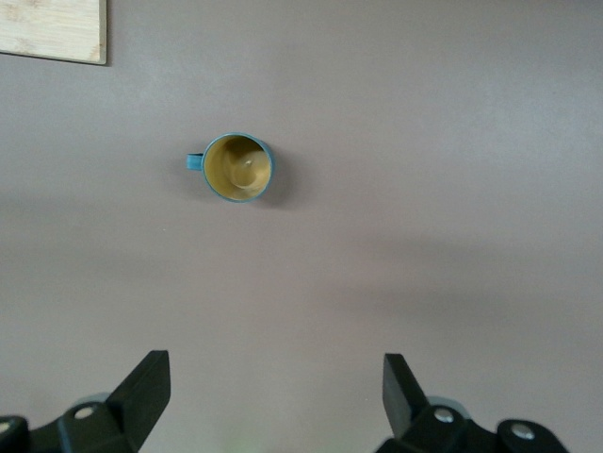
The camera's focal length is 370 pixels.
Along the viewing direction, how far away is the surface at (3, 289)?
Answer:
around 568 mm
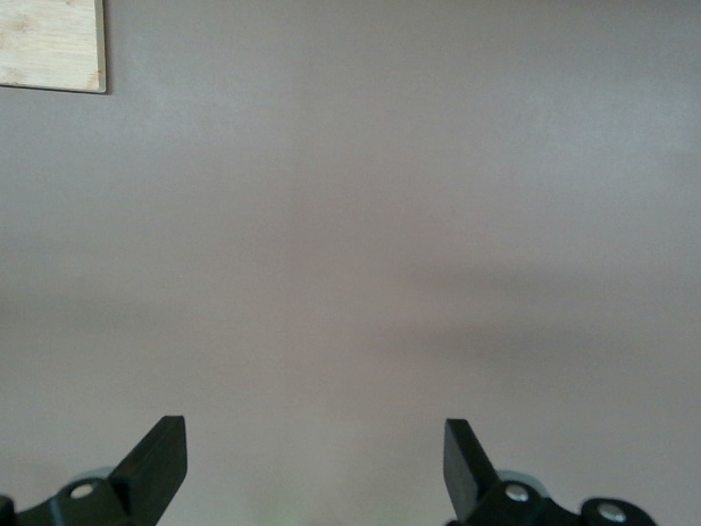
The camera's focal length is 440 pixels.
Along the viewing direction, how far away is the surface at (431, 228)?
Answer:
around 567 mm
